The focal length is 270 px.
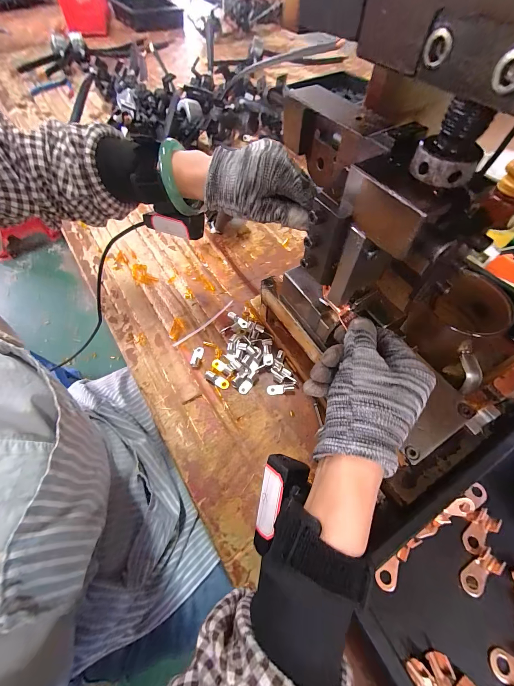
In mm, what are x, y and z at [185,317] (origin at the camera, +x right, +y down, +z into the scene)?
(-107, -38, 402)

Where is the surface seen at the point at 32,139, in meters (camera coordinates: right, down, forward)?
(-0.211, -0.191, 0.253)

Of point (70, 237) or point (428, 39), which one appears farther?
point (70, 237)

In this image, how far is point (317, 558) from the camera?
0.15 metres

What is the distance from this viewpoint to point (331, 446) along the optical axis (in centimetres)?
16.4

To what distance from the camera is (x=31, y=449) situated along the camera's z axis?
0.621 feet

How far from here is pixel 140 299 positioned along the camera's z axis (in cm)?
42.0

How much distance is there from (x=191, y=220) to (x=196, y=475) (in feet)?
0.94

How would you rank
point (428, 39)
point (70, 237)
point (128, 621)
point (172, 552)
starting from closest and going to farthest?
point (428, 39)
point (128, 621)
point (172, 552)
point (70, 237)

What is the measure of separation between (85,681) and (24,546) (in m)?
0.32

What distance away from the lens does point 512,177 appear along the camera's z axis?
0.38 meters

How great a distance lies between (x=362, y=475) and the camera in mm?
156

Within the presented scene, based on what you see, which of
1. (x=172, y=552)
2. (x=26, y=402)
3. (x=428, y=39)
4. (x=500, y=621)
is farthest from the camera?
(x=172, y=552)

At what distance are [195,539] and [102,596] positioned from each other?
14.8 centimetres

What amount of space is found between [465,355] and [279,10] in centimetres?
185.4

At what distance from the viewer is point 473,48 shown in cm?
10.4

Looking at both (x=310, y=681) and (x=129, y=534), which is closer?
(x=310, y=681)

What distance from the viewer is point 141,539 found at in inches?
13.58

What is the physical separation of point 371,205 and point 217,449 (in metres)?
0.28

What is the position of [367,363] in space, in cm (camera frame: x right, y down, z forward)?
(7.3, 1.4, 17.7)

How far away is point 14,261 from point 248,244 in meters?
1.60

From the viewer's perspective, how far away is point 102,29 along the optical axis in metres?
1.15

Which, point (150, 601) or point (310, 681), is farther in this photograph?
point (150, 601)
